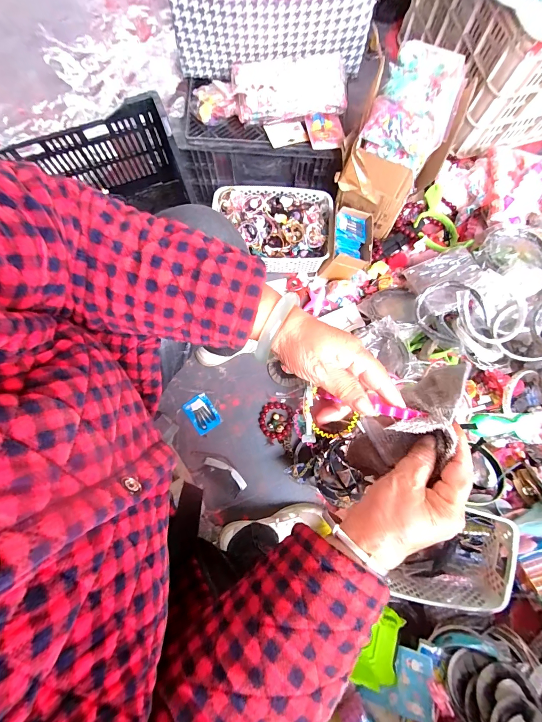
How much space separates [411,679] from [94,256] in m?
0.838

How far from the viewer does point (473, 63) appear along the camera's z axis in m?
0.793

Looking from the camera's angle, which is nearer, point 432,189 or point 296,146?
point 296,146

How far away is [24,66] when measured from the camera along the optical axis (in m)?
0.989

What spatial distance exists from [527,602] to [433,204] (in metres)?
1.002

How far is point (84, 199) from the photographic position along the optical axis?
26.8 centimetres

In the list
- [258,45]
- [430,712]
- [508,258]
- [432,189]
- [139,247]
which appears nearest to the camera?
[139,247]

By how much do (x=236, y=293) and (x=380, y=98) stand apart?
2.075ft

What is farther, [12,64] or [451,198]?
[12,64]

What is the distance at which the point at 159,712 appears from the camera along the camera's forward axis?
21.8 centimetres

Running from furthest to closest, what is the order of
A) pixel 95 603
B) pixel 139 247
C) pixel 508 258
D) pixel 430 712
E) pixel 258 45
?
pixel 508 258 > pixel 258 45 > pixel 430 712 > pixel 139 247 > pixel 95 603

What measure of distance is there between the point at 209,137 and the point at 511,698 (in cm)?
118.7

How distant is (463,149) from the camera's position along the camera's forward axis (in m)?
0.922

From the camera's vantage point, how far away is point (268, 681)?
0.696 feet

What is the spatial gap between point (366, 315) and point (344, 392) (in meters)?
0.575

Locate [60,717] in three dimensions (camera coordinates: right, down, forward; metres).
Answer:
(-0.101, 0.170, 0.151)

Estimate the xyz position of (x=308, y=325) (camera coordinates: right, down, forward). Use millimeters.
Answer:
(33, -32, 279)

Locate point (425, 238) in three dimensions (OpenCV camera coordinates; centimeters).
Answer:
(39.7, -31.5, 81.6)

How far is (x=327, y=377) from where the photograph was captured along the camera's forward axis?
0.271m

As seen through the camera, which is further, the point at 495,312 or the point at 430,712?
the point at 495,312

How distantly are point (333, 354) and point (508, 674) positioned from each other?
67.0 centimetres

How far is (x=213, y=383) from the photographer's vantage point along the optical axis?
0.800 m

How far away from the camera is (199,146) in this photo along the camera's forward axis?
0.728 metres
